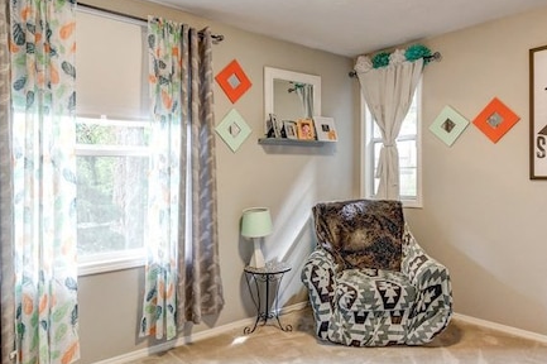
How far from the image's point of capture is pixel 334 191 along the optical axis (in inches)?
163

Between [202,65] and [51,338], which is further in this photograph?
[202,65]

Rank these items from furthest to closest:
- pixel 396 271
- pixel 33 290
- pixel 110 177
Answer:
1. pixel 396 271
2. pixel 110 177
3. pixel 33 290

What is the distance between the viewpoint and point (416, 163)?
3.79 meters

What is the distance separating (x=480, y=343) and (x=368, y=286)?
3.02 ft

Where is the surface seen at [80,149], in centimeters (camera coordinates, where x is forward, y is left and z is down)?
(266, 122, -20)

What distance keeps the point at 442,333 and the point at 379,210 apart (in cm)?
109

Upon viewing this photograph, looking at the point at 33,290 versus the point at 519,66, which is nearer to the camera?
the point at 33,290

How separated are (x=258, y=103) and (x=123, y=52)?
3.77 ft

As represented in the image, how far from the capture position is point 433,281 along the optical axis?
2901 mm

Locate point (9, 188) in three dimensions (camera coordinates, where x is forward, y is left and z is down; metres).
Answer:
(2.26, 1.41, 0.04)

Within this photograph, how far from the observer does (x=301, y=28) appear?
342 centimetres

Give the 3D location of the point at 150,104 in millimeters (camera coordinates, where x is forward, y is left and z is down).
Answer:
(2827, 823, -521)

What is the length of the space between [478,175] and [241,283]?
214 cm

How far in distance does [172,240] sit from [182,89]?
1062mm

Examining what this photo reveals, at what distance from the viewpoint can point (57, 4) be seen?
2.45 m

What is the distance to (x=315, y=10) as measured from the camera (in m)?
3.05

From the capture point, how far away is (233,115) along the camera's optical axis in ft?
11.0

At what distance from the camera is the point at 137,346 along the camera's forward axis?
112 inches

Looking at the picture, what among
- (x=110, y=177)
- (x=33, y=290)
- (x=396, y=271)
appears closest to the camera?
(x=33, y=290)

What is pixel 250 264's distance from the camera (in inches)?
133

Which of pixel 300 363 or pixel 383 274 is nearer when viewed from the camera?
pixel 300 363

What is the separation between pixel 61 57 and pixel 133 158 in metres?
0.76
